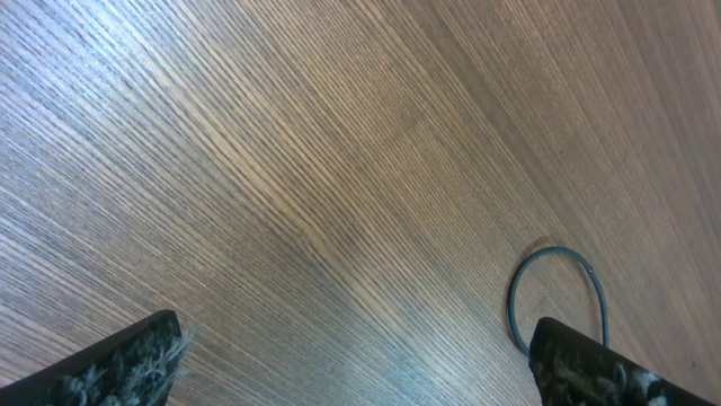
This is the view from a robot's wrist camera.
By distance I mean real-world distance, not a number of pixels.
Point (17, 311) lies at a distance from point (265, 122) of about 13 cm.
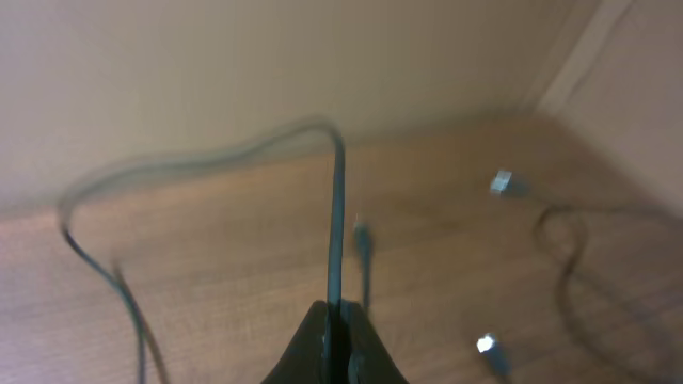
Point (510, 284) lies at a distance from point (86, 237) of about 36 cm.
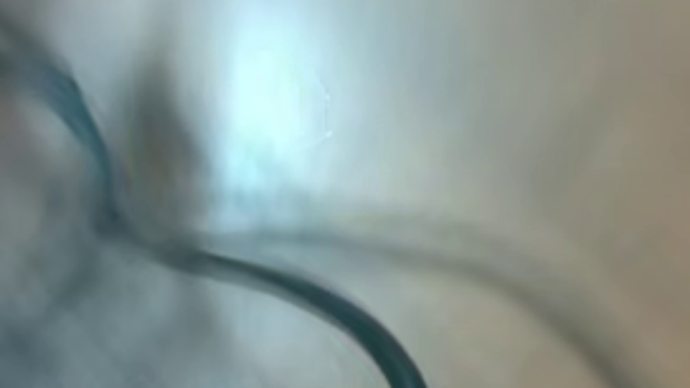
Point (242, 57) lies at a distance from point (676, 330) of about 14 cm.
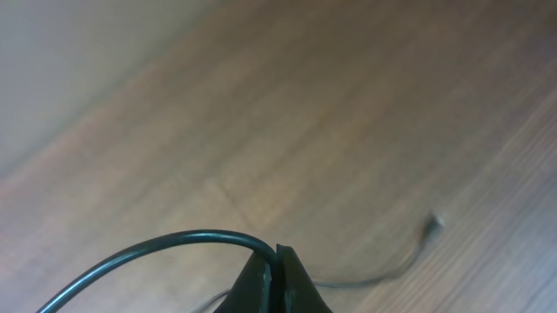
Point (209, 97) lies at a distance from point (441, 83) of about 31 cm.
